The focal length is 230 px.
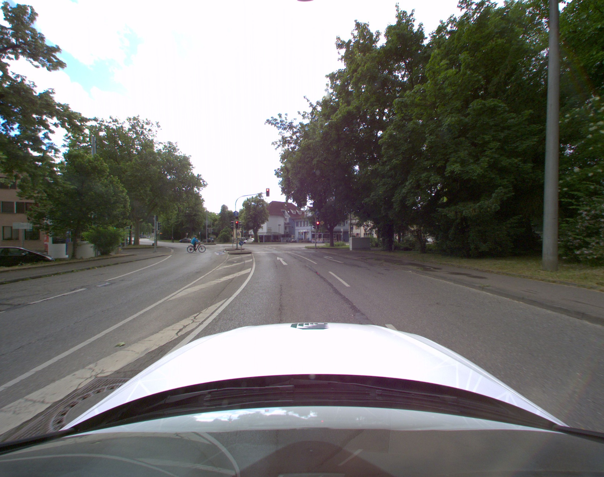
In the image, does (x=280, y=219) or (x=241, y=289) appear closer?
(x=241, y=289)

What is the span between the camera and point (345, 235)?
226 ft

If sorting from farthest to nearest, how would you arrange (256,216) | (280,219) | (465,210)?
(280,219) > (256,216) > (465,210)

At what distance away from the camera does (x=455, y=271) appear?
27.5 ft

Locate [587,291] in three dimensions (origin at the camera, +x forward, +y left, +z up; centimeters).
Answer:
(520, -647, -124)

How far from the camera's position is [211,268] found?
11387mm

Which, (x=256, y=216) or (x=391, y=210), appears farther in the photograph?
(x=256, y=216)

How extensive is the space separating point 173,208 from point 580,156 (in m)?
52.3

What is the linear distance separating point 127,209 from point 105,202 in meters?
1.22

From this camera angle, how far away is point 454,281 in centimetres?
689

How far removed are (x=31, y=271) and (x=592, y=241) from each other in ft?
70.0

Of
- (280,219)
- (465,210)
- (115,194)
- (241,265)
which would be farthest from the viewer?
(280,219)

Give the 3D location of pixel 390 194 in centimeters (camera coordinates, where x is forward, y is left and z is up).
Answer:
(1319, -495, 245)

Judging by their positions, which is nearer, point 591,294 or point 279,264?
point 591,294

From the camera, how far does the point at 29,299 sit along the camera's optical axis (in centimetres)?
603

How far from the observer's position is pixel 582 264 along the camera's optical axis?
7.47 metres

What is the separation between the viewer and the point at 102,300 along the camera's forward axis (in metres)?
5.91

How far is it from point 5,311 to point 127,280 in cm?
359

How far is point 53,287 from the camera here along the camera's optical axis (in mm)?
7466

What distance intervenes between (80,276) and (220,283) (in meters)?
6.68

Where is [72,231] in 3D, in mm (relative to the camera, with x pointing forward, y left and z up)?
(14865, 15363, 380)

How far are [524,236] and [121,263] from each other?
74.8 feet

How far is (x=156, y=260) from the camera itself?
15913mm
